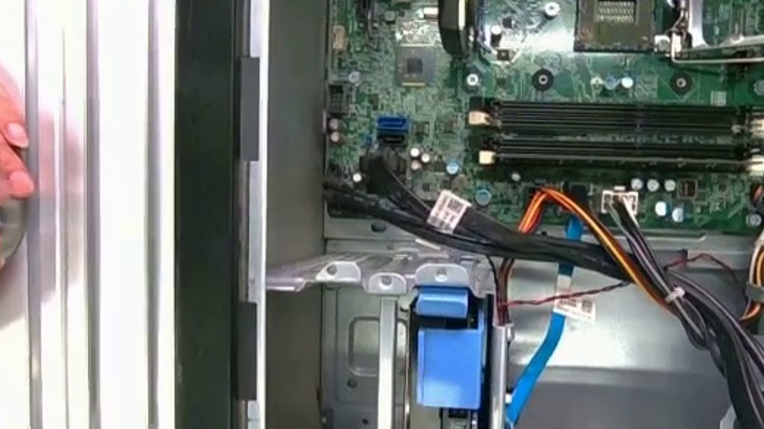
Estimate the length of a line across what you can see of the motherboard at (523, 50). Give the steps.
Actual span: about 23.4 cm
Opposite edges: (328, 42), (762, 61)
Span in pixels = sqrt((762 - 328)^2 + (61 - 42)^2) = 434 px
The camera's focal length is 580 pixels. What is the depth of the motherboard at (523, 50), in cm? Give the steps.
Distance = focal length * actual span / span in pixels = 580 * 23.4 / 434 = 31.3 cm
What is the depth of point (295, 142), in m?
0.27
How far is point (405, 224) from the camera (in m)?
0.28
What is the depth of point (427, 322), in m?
0.20
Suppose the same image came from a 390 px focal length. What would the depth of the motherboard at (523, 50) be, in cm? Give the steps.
Distance = focal length * actual span / span in pixels = 390 * 23.4 / 434 = 21.0 cm
